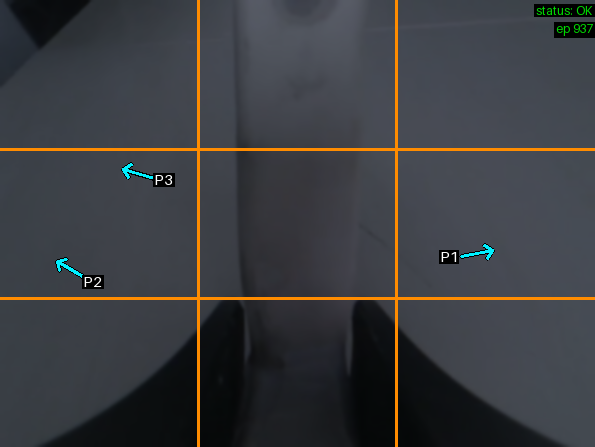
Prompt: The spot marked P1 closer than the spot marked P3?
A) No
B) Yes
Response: B

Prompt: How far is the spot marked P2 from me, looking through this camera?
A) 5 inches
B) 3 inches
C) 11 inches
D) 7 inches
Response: C

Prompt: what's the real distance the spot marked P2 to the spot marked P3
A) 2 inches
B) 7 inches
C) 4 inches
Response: C

